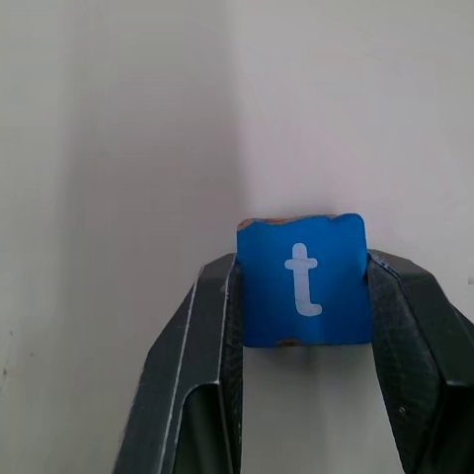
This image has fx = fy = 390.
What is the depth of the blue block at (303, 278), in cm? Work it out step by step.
Actual size ≈ 3.1 cm
Endpoints: (299, 219), (308, 344)
Apparent size = √((308 - 299)² + (344 - 219)²) = 125 px
Depth = focal length · actual size / apparent size = 390 · 3.1 / 125 = 9.7 cm
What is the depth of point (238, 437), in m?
0.072
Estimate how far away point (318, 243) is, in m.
0.098
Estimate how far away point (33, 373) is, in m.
0.103
